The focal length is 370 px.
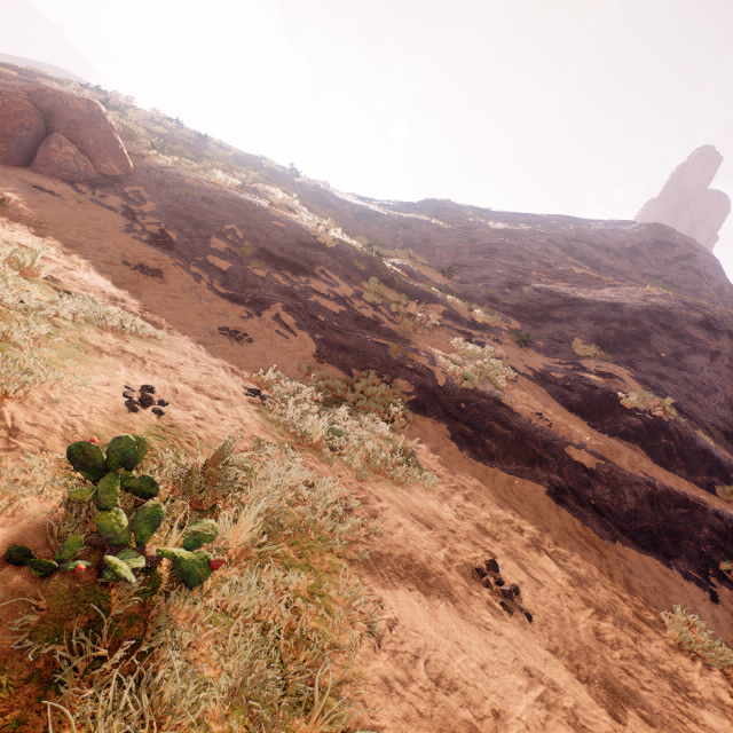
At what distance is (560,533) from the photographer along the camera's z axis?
544cm

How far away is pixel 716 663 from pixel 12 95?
17.7 meters

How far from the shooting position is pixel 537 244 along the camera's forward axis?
26.2m

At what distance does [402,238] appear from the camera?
76.8 feet

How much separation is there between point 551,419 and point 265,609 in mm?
7594

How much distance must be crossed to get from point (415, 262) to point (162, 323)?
15.3 metres

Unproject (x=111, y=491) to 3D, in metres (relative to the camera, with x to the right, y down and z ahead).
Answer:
(-1.28, 0.63, 1.84)

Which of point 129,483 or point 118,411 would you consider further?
point 118,411

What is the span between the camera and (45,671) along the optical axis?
1335 mm

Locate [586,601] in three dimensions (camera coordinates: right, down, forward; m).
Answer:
(2.44, 2.61, 4.06)

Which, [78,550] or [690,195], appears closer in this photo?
[78,550]

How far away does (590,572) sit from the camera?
190 inches

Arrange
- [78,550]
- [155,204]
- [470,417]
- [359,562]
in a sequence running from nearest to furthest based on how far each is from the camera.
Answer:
[78,550] < [359,562] < [470,417] < [155,204]

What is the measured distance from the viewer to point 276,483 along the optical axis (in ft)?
10.3

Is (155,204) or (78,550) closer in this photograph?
(78,550)

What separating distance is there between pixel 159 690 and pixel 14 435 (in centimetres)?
185

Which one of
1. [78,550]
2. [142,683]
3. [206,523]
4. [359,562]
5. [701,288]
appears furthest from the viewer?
[701,288]

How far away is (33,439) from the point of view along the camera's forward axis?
7.63 feet

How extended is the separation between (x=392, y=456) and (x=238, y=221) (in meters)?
9.97

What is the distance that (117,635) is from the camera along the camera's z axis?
1545 millimetres

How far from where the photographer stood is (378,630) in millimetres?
2201

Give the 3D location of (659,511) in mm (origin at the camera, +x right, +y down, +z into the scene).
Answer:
(5315, 2631, 6656)

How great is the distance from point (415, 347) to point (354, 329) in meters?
1.59
